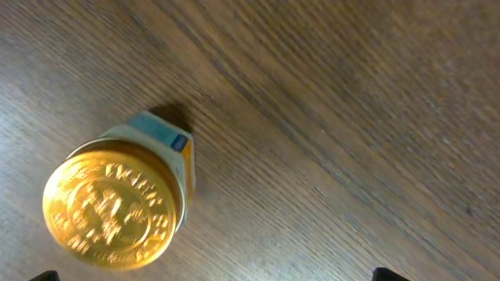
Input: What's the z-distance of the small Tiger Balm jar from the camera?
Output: 9 cm.
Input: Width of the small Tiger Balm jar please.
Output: 4 cm.
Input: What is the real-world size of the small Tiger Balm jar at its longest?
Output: 6 cm.
